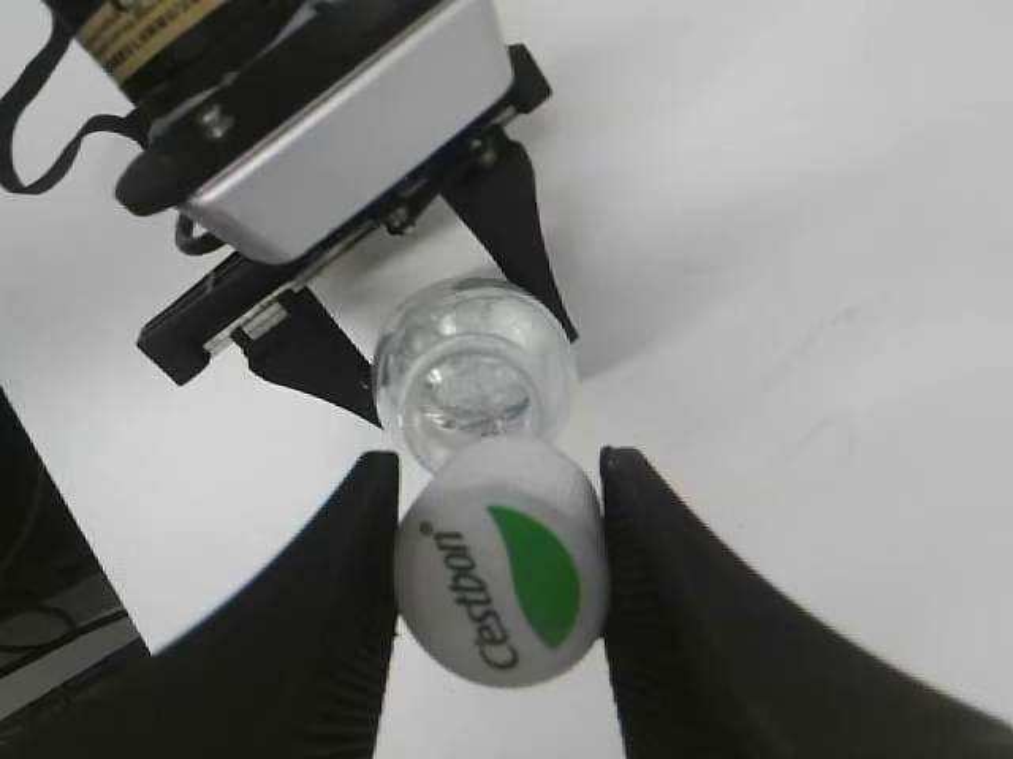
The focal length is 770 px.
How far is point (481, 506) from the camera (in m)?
0.106
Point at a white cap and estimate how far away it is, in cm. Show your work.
Location: (500, 565)
Endpoints: (484, 440), (515, 685)
Span in pixels = √((515 - 484)² + (685 - 440)²) = 247 px
Real span ≈ 3.4 cm
Depth = focal length × real span / span in pixels = 770 × 3.4 / 247 = 10.6 cm
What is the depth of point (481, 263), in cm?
32.1
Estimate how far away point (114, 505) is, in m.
0.323
